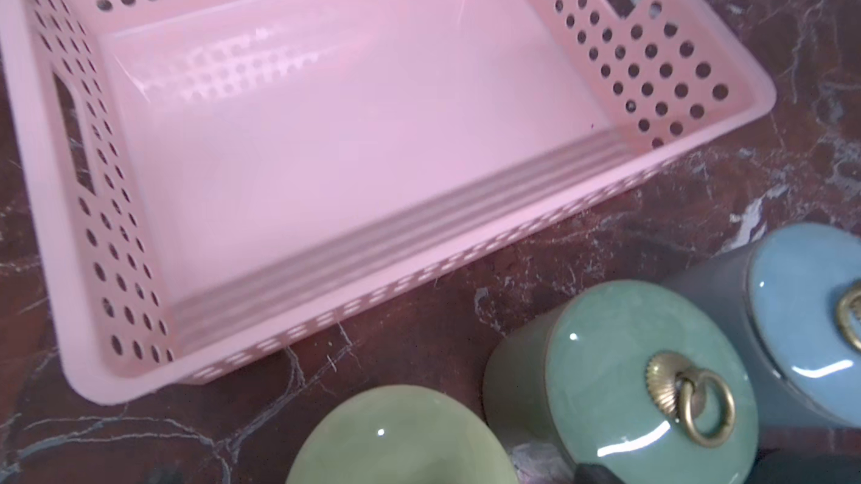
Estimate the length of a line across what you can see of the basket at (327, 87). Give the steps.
Actual size ≈ 34.3 cm
Opposite edges: (20, 155), (715, 15)
Apparent size = √((715 − 20)² + (155 − 15)²) = 709 px
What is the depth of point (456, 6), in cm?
31.9
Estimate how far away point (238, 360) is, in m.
0.20
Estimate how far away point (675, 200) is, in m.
0.28
